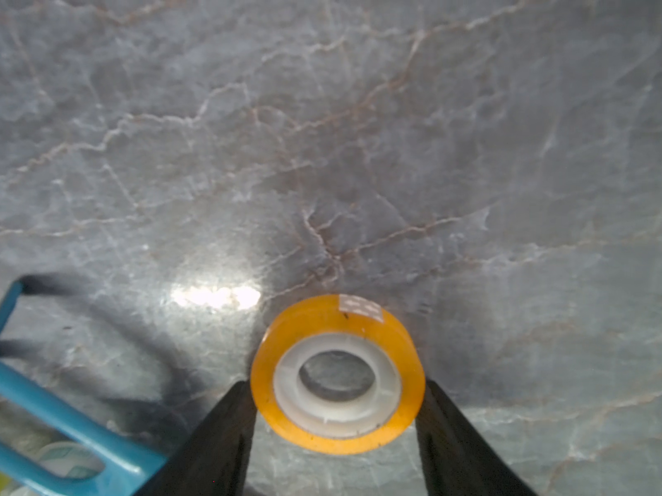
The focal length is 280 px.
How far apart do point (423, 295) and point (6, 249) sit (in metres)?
0.129

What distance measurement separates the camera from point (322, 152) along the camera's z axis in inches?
2.84

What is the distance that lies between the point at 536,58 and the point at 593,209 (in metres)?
0.040

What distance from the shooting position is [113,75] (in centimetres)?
6.8

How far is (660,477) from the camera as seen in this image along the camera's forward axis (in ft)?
0.347

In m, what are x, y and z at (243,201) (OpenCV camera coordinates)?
(-0.024, -0.012, 0.078)

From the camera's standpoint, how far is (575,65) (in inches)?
2.49

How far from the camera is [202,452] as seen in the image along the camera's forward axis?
6.5 cm

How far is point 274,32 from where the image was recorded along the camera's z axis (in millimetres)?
64

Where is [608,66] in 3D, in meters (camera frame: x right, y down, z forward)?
(0.064, -0.039, 0.063)

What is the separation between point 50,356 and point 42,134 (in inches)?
2.85

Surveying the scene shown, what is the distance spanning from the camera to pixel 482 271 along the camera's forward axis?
0.081 metres

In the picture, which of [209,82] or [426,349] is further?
[426,349]

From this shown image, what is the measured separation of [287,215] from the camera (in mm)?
78

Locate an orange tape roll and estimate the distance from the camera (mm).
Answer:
(336,313), 80 mm

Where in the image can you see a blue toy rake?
[41, 407]

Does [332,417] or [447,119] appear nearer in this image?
[447,119]

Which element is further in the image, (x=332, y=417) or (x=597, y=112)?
(x=332, y=417)

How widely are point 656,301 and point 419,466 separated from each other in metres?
0.093
